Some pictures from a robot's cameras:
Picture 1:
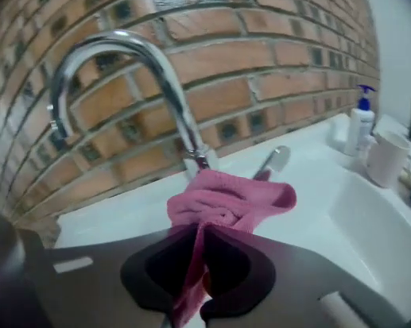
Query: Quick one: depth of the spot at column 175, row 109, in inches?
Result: 4.4 inches
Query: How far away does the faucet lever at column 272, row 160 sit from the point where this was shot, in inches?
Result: 8.7 inches
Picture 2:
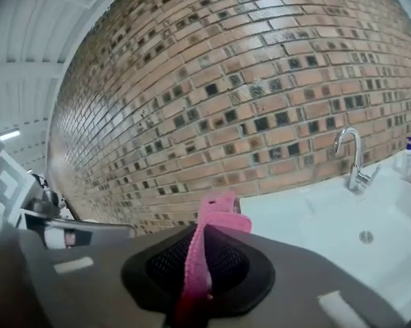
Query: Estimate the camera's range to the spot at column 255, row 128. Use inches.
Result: 16.3 inches
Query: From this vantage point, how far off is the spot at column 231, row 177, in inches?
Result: 19.7 inches
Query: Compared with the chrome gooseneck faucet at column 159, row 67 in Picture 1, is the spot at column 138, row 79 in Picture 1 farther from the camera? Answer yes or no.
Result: yes
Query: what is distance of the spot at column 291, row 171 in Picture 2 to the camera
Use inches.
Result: 16.5 inches
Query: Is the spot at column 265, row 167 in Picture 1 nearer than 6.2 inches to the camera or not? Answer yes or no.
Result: no
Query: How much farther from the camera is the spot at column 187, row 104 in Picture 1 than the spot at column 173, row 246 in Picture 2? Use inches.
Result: 1.7 inches
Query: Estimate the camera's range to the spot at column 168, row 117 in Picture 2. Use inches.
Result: 19.5 inches
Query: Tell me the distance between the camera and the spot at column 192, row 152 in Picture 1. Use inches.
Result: 5.4 inches
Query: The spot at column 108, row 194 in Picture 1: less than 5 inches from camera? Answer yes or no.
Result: no
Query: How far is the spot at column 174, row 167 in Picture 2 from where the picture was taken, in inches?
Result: 22.3 inches
